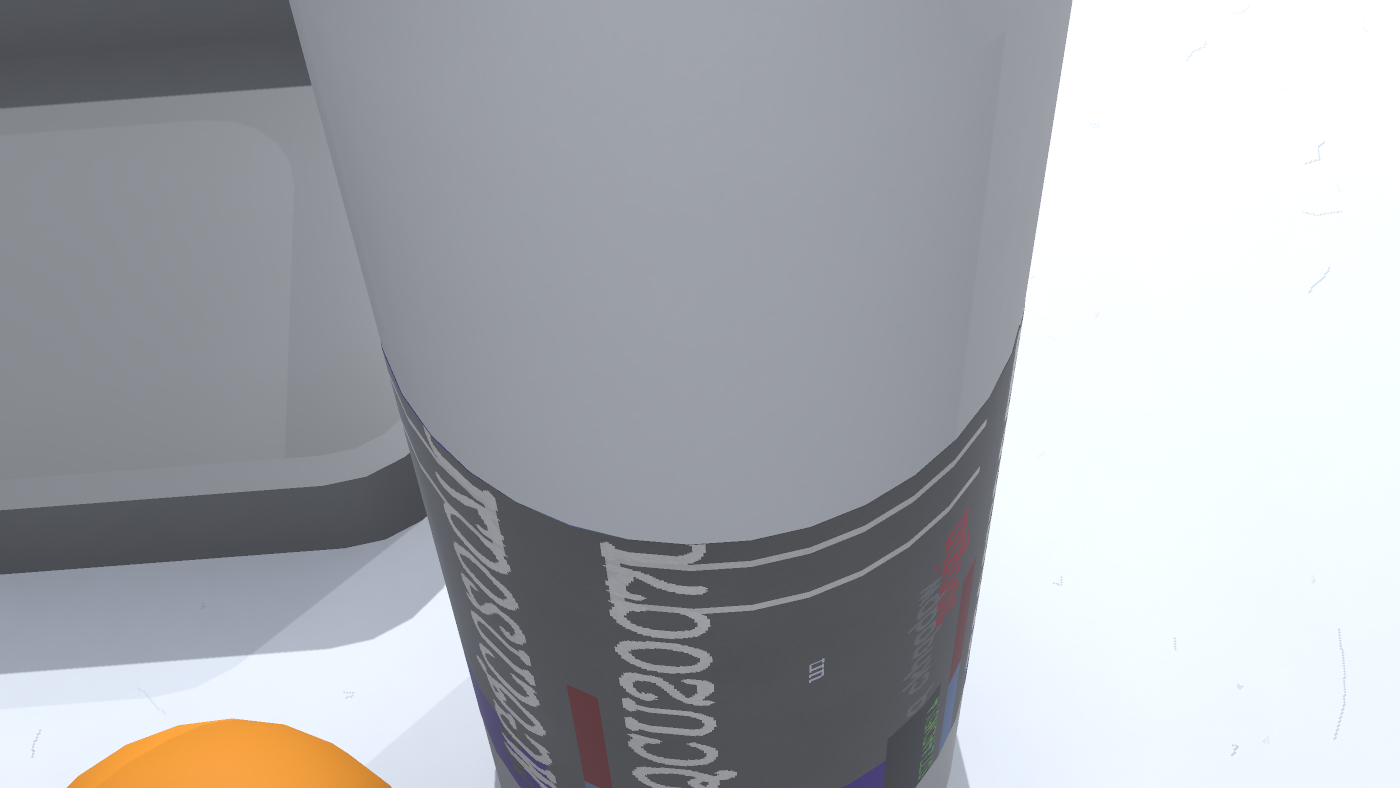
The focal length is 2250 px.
Report the depth value at the surface at [647, 533]. (Unit: cm) Number only. 27.9
Report the depth value at the surface at [804, 498]. (Unit: cm) Number only. 27.4
Report the depth value at the surface at [80, 182]. (Unit: cm) Number only. 50.8
Report the depth value at the surface at [490, 565]. (Unit: cm) Number only. 30.8
Report the depth value at the surface at [728, 266]. (Unit: cm) Number only. 23.1
Report the depth value at the surface at [286, 38]. (Unit: cm) Number only. 52.9
Camera distance of the surface at [475, 4], in cm? Number only. 21.2
